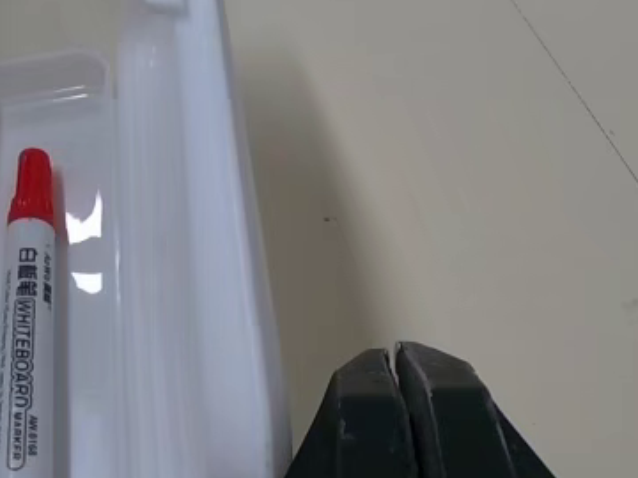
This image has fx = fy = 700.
Point (282, 43) appears at a camera distance of 27.8 centimetres.
The image puts point (4, 190) at a depth of 23.2 centimetres.
Looking through the camera, point (559, 351) is about 19.3 centimetres away.
Measured in 3D, the distance from point (4, 190) to point (220, 176) is 15.8 centimetres.
The scene depth at point (208, 232) is 9.8 centimetres.
From point (282, 43) to point (218, 243) it is 19.8 centimetres.
From the lens, point (482, 399) is about 7.3 centimetres away.
